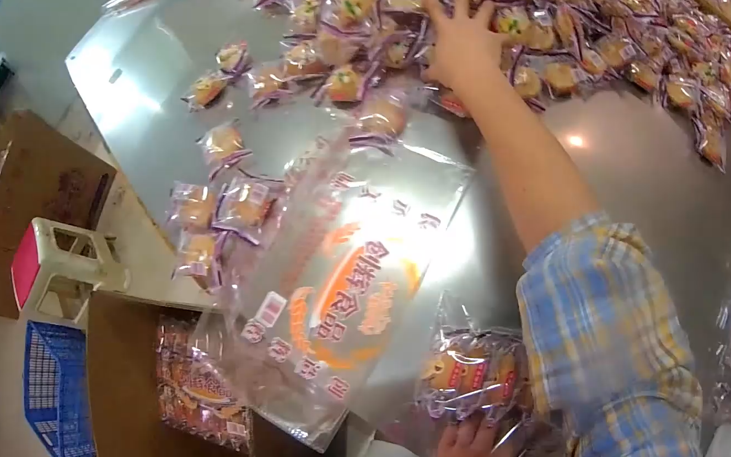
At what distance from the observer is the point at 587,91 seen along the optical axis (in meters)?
0.403

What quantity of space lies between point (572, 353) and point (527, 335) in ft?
0.161

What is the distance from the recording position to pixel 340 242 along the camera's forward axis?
1.336 ft

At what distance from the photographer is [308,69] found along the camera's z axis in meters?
0.489

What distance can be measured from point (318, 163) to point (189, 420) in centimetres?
58.1

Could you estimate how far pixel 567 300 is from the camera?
18.2cm

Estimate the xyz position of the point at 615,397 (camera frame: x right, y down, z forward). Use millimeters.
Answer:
(145, 102, 140)

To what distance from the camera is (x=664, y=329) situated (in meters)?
0.140

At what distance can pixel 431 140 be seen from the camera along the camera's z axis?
435 millimetres

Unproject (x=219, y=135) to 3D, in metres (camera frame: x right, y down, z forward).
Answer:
(-0.216, -0.134, 0.453)

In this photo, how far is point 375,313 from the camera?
37.5cm

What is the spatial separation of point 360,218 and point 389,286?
9.0 centimetres

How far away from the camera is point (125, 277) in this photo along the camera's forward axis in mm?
1168

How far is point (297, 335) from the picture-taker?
0.387 m

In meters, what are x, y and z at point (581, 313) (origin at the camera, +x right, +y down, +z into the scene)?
(0.131, 0.054, 0.172)
